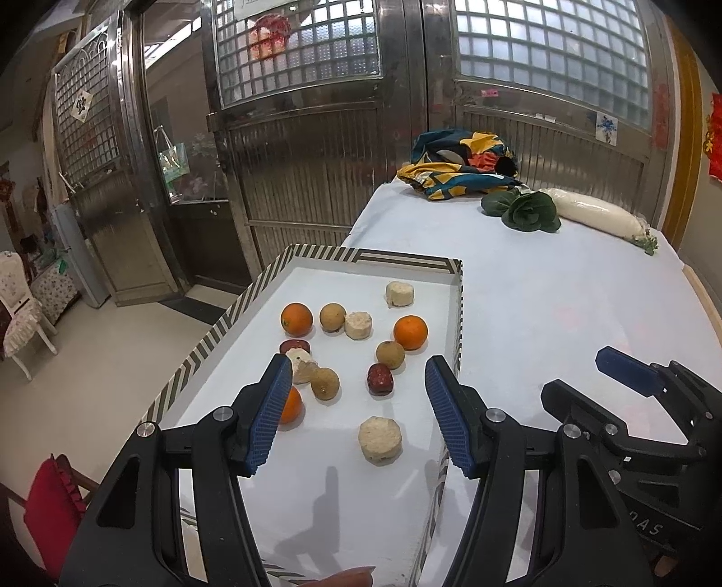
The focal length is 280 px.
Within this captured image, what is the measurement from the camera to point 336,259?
358 millimetres

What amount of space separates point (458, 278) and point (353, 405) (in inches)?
7.64

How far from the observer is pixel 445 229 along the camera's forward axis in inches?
17.76

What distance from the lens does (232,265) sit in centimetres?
154.2

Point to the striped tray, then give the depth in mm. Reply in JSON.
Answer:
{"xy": [397, 262], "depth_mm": 335}

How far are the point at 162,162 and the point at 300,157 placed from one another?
47.27 inches

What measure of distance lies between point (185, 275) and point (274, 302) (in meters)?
1.776

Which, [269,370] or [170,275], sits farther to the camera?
[170,275]

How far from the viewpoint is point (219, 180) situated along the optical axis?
1242mm

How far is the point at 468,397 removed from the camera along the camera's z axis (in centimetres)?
8.6

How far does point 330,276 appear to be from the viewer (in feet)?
1.183

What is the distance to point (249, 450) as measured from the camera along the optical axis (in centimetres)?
6.5

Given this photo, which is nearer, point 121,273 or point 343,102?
point 343,102

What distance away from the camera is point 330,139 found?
78.2 centimetres

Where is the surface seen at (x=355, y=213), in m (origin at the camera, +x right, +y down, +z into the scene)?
(-0.008, -0.279, 0.930)

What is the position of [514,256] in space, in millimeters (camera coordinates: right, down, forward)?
(240, -59, 375)

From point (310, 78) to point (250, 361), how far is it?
85.2cm

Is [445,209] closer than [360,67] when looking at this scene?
Yes
